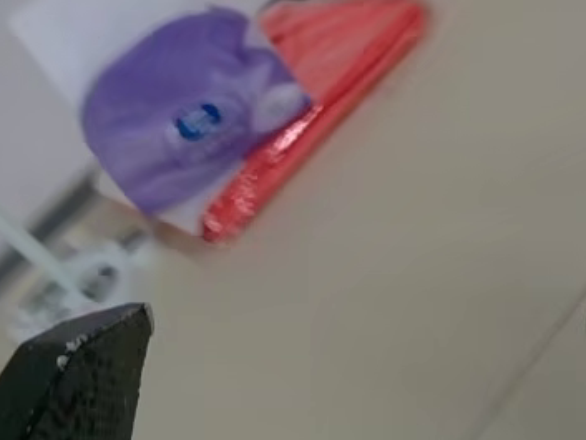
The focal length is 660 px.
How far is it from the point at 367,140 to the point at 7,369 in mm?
361

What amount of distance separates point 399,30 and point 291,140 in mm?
112

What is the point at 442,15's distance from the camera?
46.7cm

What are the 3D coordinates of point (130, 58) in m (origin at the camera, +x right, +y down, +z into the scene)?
(-0.100, -0.098, 0.414)

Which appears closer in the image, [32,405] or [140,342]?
[32,405]

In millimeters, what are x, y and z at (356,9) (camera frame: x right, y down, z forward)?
(46, -150, 482)

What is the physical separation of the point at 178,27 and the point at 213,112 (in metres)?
0.06

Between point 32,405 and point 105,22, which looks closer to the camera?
point 32,405

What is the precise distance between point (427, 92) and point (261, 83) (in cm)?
10.5

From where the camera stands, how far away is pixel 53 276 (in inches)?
17.04

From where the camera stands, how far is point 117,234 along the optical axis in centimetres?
48.3

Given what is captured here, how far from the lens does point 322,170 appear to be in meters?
0.42

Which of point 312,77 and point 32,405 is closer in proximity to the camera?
point 32,405

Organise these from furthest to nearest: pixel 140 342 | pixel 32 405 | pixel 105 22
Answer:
pixel 105 22 > pixel 140 342 > pixel 32 405

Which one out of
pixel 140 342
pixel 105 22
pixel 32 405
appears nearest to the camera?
pixel 32 405

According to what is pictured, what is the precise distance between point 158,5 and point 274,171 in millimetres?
130

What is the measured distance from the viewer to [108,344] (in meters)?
0.08

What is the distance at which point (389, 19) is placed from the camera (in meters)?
0.45

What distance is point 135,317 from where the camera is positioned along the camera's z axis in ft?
0.32

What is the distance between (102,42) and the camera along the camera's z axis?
430mm

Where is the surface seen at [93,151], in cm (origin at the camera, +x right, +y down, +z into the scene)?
(-12.5, -4.2, 42.1)

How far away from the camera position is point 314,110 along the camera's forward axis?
42.6 centimetres

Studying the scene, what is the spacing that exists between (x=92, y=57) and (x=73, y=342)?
38.8 centimetres
